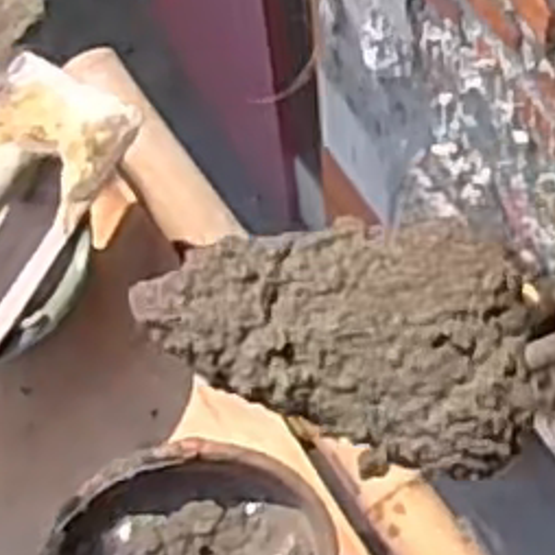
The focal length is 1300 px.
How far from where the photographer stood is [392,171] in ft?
5.419

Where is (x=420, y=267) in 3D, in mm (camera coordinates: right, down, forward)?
(47, -3, 422)

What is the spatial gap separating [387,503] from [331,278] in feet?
3.181

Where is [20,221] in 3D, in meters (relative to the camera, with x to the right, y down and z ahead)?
(-0.245, -0.053, 1.269)

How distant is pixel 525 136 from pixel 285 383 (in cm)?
85.6

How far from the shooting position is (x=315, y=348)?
41.1 centimetres

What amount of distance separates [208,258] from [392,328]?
64mm

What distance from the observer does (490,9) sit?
1.127 meters

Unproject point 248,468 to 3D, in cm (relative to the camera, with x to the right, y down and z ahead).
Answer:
(-2.7, 18.2, 123.9)

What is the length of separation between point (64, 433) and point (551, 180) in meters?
0.597

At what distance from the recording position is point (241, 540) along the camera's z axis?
48.86 inches

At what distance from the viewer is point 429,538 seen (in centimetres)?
134.2

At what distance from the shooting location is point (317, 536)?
4.005 feet

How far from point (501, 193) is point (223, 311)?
3.216ft

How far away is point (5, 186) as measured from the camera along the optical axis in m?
1.264

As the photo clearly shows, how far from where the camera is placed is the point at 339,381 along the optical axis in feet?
1.342

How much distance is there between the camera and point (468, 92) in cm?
128.7
